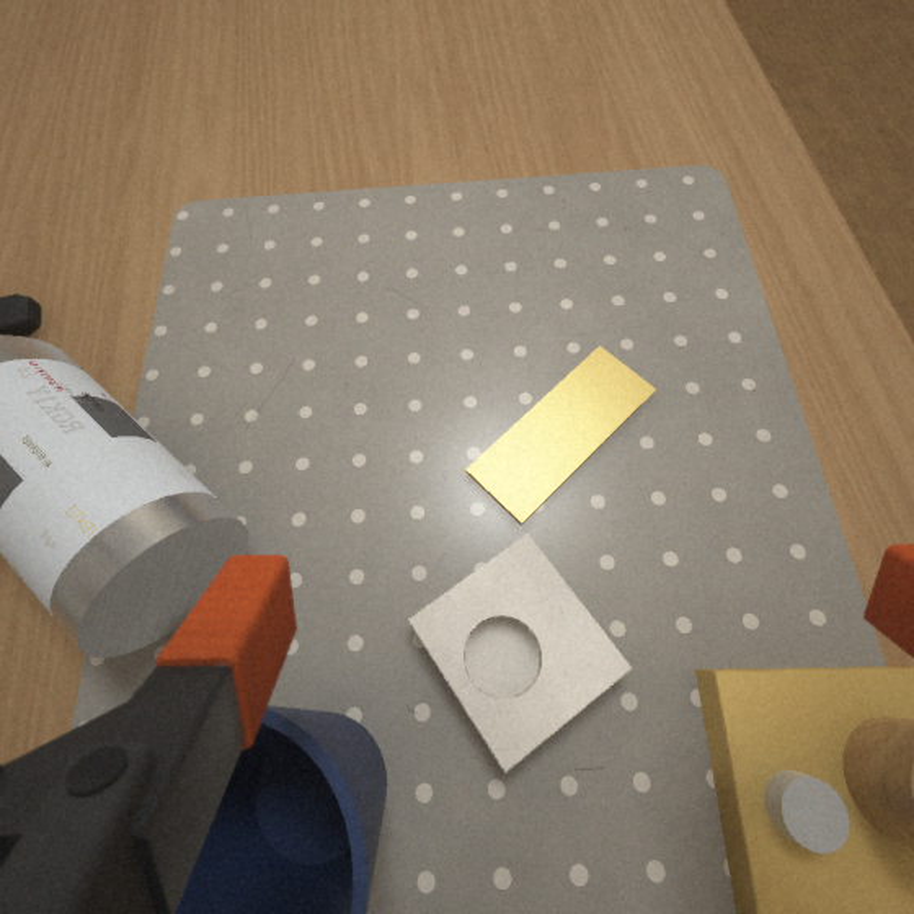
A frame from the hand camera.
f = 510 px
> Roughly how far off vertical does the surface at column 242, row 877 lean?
7°.
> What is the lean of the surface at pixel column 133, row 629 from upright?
0°.
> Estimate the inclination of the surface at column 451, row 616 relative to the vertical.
90°.
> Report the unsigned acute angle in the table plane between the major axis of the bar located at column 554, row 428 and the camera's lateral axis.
44°.
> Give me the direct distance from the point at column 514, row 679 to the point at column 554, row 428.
10.6 cm.
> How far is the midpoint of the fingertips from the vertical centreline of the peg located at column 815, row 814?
10.0 cm.
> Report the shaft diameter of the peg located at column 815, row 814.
2.0 cm.
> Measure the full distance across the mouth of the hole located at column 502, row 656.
2.9 cm.
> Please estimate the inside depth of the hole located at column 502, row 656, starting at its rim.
1.0 cm.
